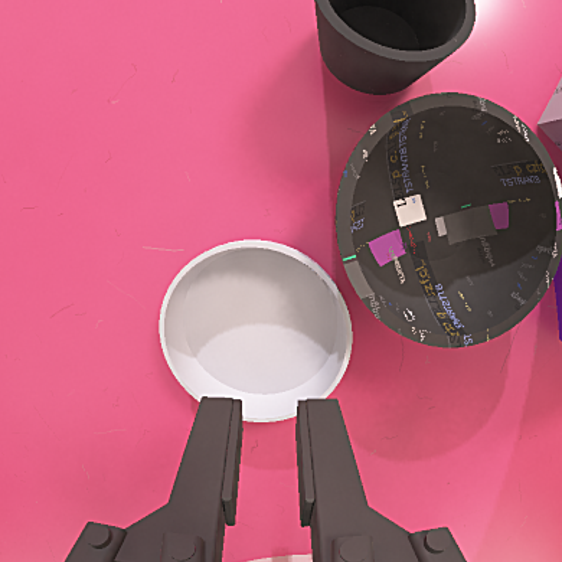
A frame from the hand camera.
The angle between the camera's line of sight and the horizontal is 75°.
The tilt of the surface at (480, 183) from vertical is 54°.
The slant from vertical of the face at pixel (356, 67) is 3°.
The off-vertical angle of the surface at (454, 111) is 8°.
